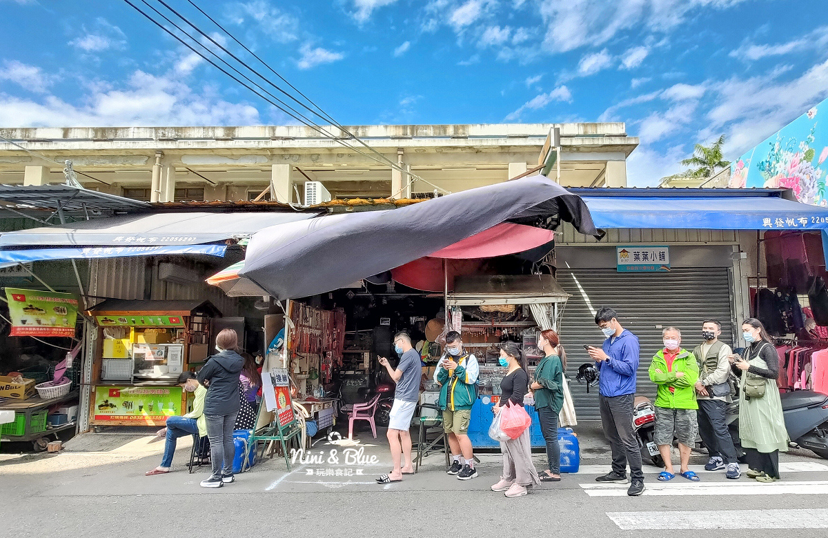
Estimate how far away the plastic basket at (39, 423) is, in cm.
730.5
